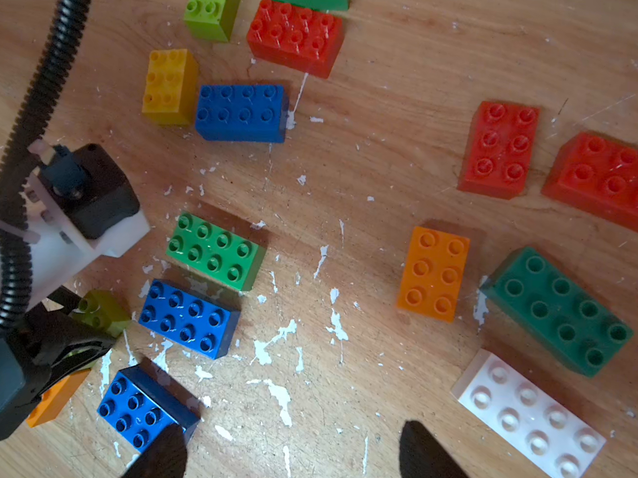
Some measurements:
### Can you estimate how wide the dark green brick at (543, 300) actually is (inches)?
1.4 inches

